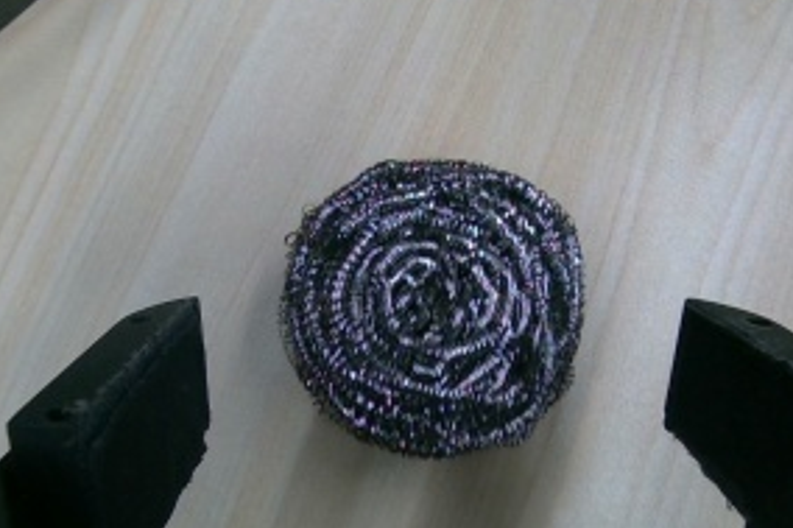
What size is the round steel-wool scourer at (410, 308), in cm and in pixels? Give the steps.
Actual size: about 5.4 cm
Edges: (283, 308), (582, 308)
Apparent size = 582 - 283 = 299 px
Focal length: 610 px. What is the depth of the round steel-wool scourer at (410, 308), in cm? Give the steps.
Distance from the camera = focal length * actual size / apparent size = 610 * 5.4 / 299 = 11.0 cm
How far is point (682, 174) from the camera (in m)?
0.150
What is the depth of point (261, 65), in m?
0.156
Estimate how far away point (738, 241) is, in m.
0.147
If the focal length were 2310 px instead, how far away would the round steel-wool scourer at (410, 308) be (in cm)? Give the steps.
Distance from the camera = focal length * actual size / apparent size = 2310 * 5.4 / 299 = 41.7 cm
